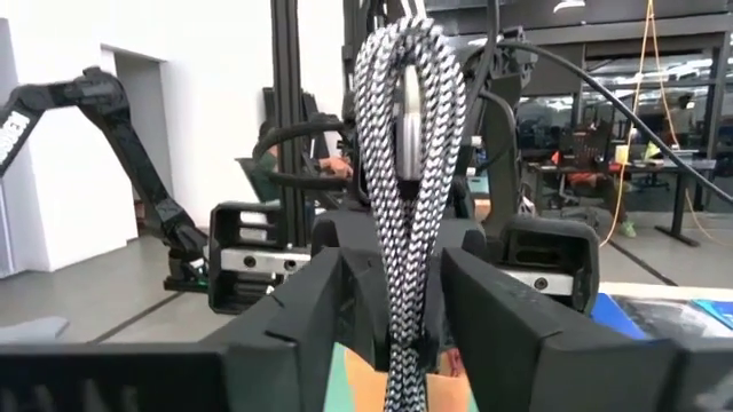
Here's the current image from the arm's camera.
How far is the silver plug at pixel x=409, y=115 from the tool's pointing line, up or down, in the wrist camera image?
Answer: 1.7 inches up
